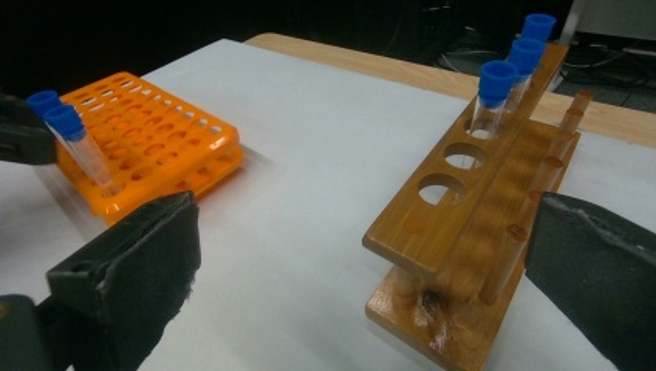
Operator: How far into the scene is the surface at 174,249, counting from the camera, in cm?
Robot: Approximately 7.4 cm.
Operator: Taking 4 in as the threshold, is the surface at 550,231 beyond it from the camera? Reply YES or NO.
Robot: NO.
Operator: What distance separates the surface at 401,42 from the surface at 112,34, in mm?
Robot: Approximately 1138 mm.
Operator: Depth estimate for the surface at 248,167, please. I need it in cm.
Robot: Approximately 33.1 cm.
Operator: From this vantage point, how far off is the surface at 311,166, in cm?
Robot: Approximately 32.1 cm.
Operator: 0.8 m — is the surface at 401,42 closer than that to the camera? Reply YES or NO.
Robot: NO.
